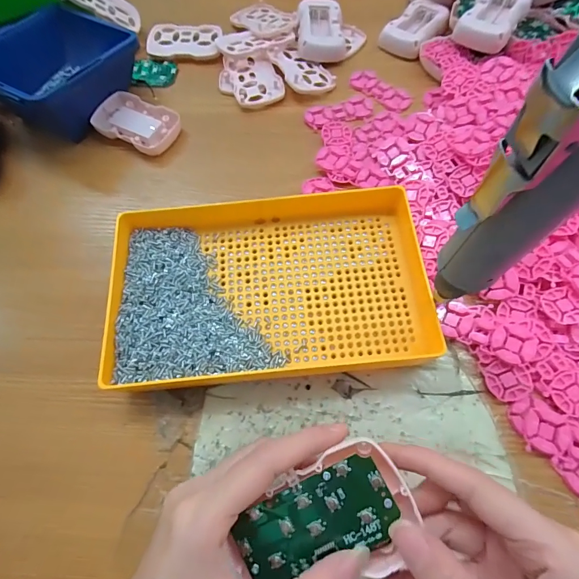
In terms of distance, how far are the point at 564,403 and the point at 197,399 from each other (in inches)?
10.73

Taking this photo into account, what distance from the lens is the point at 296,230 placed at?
336 mm

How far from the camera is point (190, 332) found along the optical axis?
29.0 cm

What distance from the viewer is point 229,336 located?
29.2cm

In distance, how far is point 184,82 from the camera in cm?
42.8

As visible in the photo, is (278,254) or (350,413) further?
(278,254)

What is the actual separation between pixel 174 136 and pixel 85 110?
8.8 centimetres

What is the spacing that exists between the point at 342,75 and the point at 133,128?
239 millimetres

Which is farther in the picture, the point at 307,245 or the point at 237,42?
the point at 237,42

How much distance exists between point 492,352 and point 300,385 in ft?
0.492

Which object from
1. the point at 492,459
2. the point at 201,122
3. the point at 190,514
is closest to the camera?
the point at 190,514

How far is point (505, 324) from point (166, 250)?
28.2cm

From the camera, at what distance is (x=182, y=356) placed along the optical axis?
0.280m

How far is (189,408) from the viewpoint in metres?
0.288

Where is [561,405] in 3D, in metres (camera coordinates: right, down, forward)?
(0.199, 0.085, 0.274)

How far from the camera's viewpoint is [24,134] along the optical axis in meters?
0.425

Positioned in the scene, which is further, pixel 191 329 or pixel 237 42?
pixel 237 42

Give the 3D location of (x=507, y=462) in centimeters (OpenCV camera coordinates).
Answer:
(15.5, 12.3, 26.7)

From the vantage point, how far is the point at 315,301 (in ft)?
1.009

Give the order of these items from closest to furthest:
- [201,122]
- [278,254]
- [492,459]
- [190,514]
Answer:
[190,514] → [492,459] → [278,254] → [201,122]

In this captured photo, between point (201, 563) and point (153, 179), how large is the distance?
13.50 inches

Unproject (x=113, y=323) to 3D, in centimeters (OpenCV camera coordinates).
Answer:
(-13.3, 2.6, 28.3)

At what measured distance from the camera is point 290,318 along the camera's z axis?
11.94 inches
